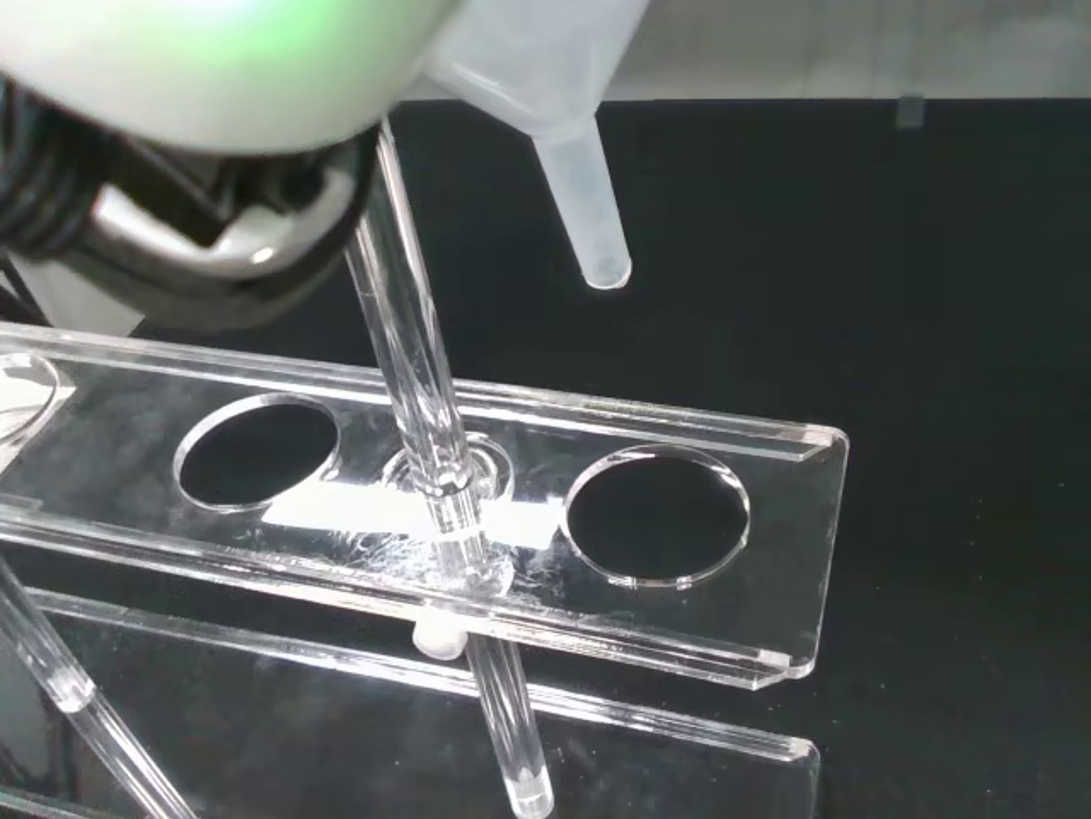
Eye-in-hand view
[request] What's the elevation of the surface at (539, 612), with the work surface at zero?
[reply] 17.5 centimeters
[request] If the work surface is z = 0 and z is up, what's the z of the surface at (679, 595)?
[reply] 17.6 centimeters
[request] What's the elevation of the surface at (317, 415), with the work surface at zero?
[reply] 17.7 centimeters
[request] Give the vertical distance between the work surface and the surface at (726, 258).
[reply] 0.0 centimeters
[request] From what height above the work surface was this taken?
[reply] 36.7 centimeters
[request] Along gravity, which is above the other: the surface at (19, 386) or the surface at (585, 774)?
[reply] the surface at (19, 386)
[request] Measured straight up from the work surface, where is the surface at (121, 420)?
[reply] 17.9 centimeters
